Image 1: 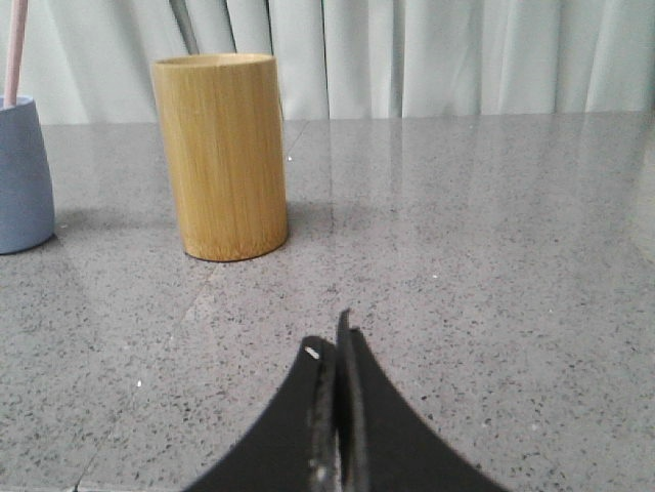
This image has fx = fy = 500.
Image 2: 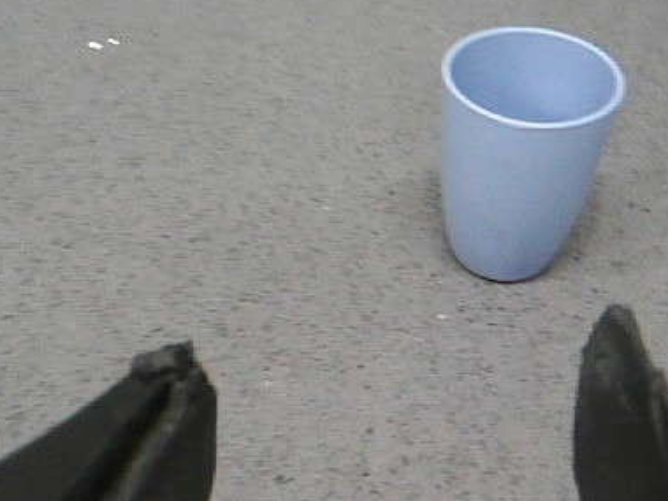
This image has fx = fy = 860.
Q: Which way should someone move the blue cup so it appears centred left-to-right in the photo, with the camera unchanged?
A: left
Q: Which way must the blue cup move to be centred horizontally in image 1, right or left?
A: right
